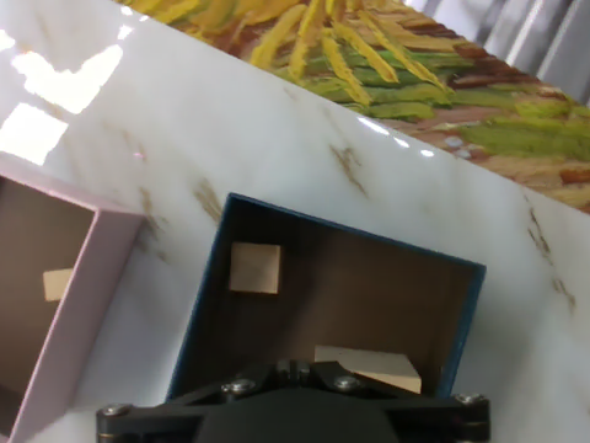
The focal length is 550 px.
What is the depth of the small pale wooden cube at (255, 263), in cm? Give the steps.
Real size ≈ 3.0 cm
Edges: (253, 291), (257, 243)
Size in the image = √((257 - 253)² + (291 - 243)²) = 48 px
Depth = focal length × real size / size in the image = 550 × 3.0 / 48 = 34.4 cm
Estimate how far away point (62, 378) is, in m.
0.35
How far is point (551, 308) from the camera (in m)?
0.36
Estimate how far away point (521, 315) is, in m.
0.36
